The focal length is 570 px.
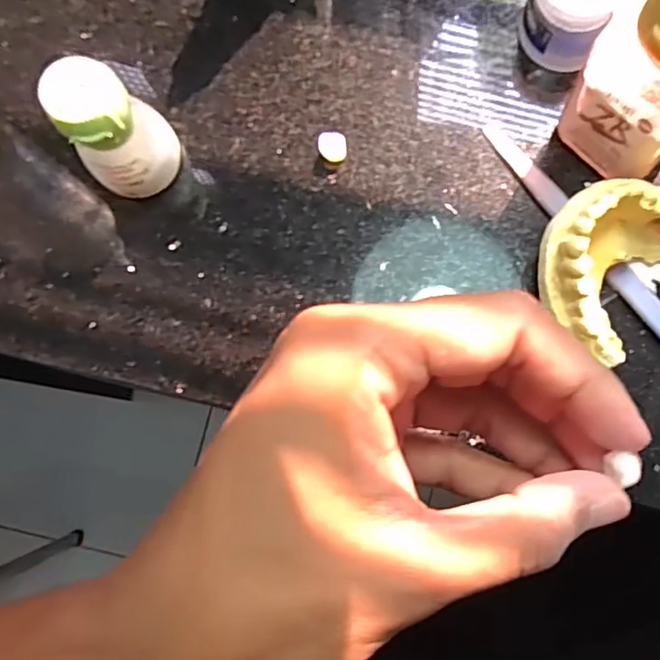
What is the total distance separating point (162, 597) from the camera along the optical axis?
0.12m

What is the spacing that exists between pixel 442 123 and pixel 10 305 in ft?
0.59

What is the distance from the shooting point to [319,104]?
0.24 metres

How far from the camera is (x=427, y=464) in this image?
6.31 inches

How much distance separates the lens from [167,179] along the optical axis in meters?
0.24

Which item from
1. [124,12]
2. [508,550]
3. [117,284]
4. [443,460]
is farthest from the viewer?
[124,12]

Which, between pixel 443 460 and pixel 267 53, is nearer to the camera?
pixel 443 460

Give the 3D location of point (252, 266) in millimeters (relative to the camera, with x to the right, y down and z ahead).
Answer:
(-28, -23, 233)

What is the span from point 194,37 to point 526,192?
0.481 ft

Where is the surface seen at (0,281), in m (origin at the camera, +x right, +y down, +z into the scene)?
(-0.123, -0.016, 0.243)

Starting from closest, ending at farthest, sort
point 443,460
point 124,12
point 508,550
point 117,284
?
1. point 508,550
2. point 443,460
3. point 117,284
4. point 124,12

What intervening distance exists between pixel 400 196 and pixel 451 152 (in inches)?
1.08

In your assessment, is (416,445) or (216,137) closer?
(416,445)

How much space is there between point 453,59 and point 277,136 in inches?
3.07

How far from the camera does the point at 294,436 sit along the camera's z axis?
4.62 inches

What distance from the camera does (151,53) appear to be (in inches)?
10.08

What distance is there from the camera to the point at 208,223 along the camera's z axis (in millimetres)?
238

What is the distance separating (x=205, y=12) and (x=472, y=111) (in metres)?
0.12

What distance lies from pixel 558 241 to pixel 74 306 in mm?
183

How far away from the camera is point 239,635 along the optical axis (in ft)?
0.36

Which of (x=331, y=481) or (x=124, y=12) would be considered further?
(x=124, y=12)

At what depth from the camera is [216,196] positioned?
240 millimetres

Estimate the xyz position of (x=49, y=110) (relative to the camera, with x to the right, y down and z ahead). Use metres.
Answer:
(-0.085, -0.067, 0.205)
